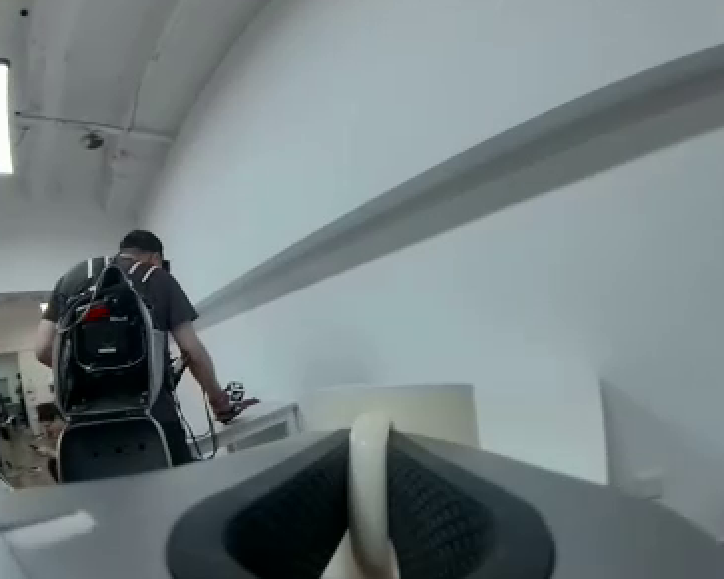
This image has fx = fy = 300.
**Question:** Is the distance from the camera to point column 375, row 40 smaller than the distance from the camera to point column 521, row 102? Write 1 for yes and 0 for no.
**Answer:** 0

**Question:** How much deeper does point column 322, row 162 sit in the image than point column 543, row 412?
**Answer:** Around 501 millimeters.

**Question:** Estimate how far from the lens point column 290, row 114 is.
**Answer:** Around 1274 millimeters.

**Question:** So is point column 318, row 106 further from the camera than 2000 millimeters, would you say? Write 1 for yes and 0 for no.
**Answer:** 0

**Question:** Is point column 583, row 224 in excess of 1600 millimeters from the lens? Write 1 for yes and 0 for no.
**Answer:** 0

**Question:** How far is point column 322, row 162 located from point column 290, row 114?
**Answer:** Around 383 millimeters.

